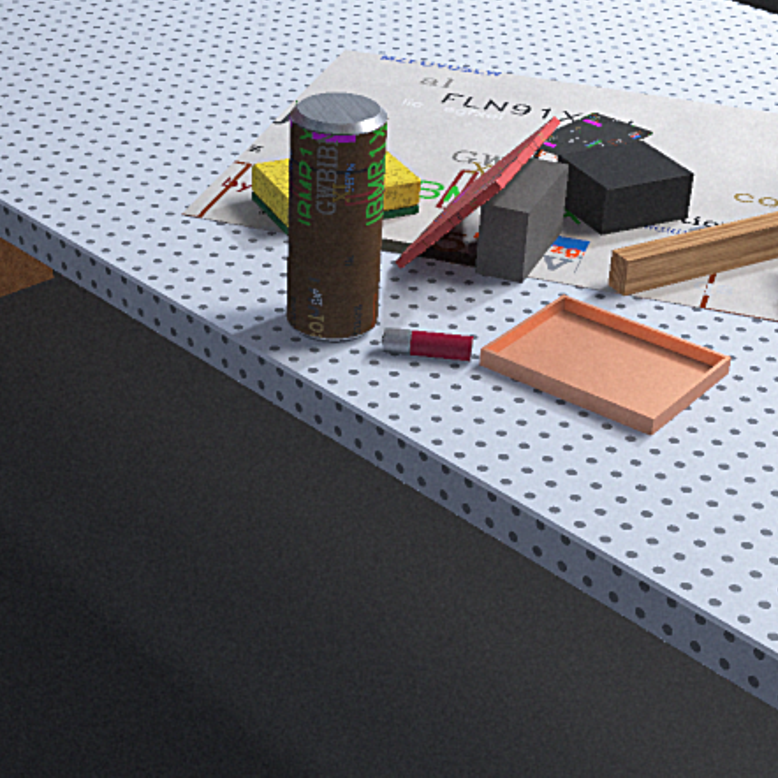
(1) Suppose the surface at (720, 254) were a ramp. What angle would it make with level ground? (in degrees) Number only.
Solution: 90
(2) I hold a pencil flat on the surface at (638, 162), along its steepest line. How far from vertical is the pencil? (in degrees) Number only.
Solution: 90
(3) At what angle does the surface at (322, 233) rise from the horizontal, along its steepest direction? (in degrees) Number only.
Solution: 90
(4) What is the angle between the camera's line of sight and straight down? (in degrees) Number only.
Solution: 59
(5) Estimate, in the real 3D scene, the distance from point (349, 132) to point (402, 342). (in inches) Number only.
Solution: 5
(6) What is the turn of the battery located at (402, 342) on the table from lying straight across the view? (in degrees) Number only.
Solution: 8
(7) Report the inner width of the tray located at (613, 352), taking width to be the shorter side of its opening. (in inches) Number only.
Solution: 3
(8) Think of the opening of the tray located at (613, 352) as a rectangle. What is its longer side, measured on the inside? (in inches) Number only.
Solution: 4
